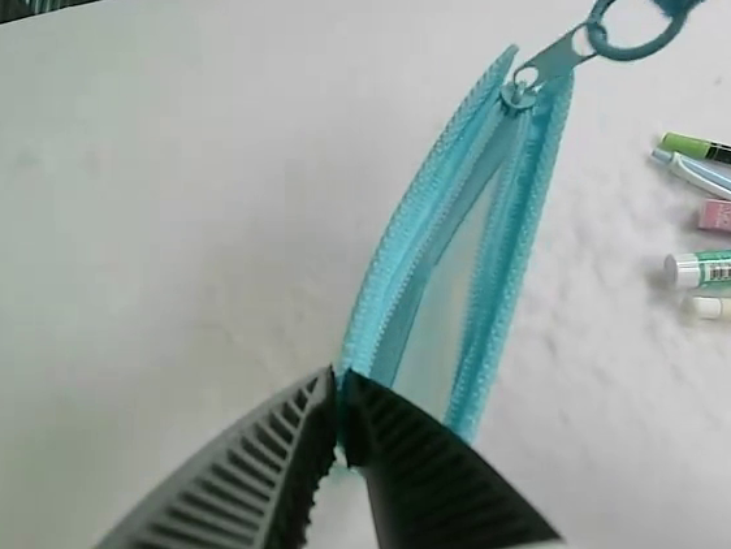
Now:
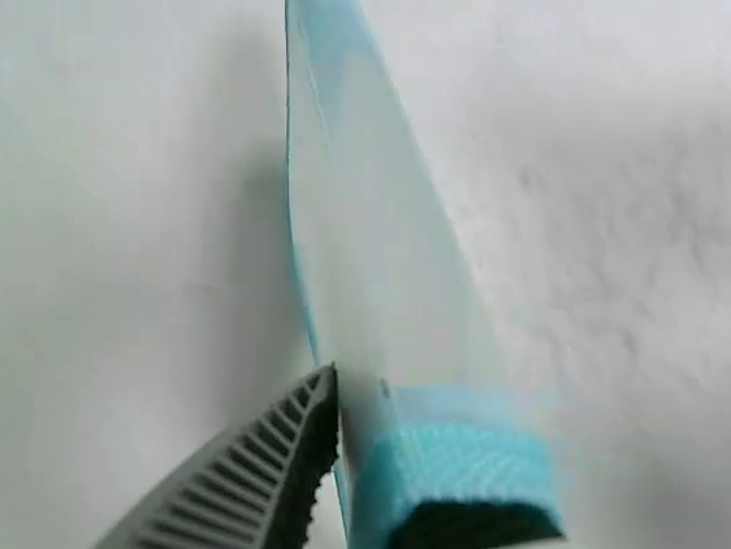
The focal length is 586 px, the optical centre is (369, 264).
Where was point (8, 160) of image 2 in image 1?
[15, 199]
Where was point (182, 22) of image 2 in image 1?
[171, 87]
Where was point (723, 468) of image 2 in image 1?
[630, 428]
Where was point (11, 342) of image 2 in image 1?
[6, 353]
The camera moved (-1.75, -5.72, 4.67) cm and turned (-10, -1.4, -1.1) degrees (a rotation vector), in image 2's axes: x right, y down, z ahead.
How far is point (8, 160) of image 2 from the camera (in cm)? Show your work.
In image 1: (15, 199)
Lens distortion: small
Corrected for the turn = (15, 199) rotated by (10, 1.4, 1.1) degrees = (24, 87)
Parallax in y = 87 - 160 = -73 px
Pixels from centre = 87 - 264 = -177 px
Depth = (focal length * move down - pixels from centre * move ahead) / parallax = (586 * (-5.72) - (-177) * 4.67) / (-73) = (-3351.92 - (-826.59)) / (-73) = -2525.33 / (-73) = 34.6 cm
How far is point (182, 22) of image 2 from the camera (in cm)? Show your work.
In image 1: (171, 87)
Lens distortion: small
Corrected for the turn = (171, 87) rotated by (10, 1.4, 1.1) degrees = (178, -34)
Parallax in y = -34 - 22 = -56 px
Pixels from centre = -34 - 264 = -298 px
Depth = (focal length * move down - pixels from centre * move ahead) / parallax = (586 * (-5.72) - (-298) * 4.67) / (-56) = (-3351.92 - (-1391.66)) / (-56) = -1960.26 / (-56) = 35.0 cm
